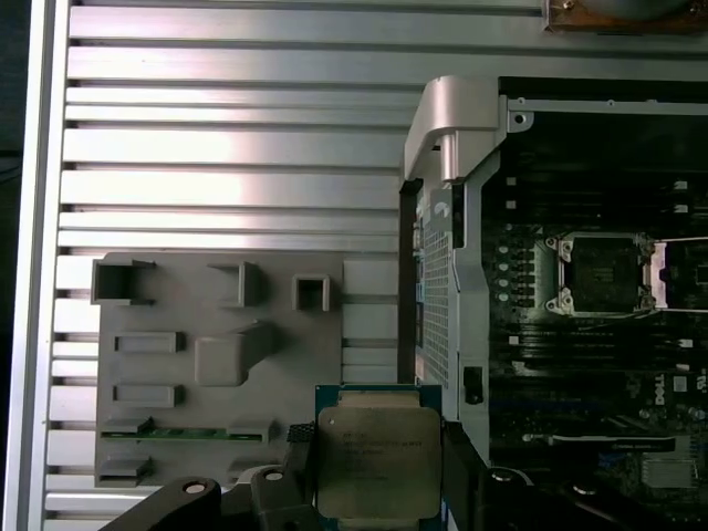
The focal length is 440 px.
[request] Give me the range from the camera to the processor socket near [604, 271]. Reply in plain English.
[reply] The distance between the lens and the processor socket near [604, 271] is 382 mm.
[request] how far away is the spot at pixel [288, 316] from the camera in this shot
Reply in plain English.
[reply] The spot at pixel [288, 316] lies at roughly 395 mm from the camera.
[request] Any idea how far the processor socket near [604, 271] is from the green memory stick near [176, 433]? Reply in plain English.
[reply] In the real scene, the processor socket near [604, 271] and the green memory stick near [176, 433] are separated by 399 mm, point to point.
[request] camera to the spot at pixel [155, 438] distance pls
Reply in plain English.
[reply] In camera coordinates, the spot at pixel [155, 438] has a depth of 370 mm.
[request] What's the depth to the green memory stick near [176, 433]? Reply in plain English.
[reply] The distance between the lens and the green memory stick near [176, 433] is 378 mm.
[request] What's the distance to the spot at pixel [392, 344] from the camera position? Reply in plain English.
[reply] The scene depth at the spot at pixel [392, 344] is 400 mm.
